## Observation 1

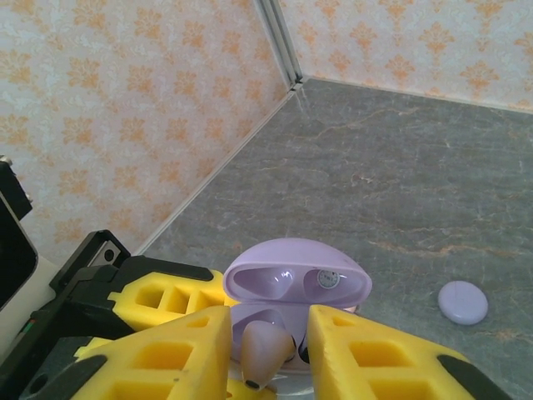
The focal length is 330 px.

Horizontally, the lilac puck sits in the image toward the right.
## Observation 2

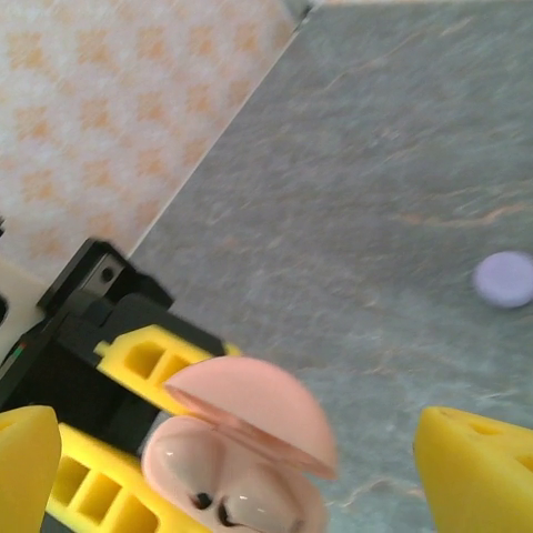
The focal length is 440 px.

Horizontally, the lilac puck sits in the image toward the right.
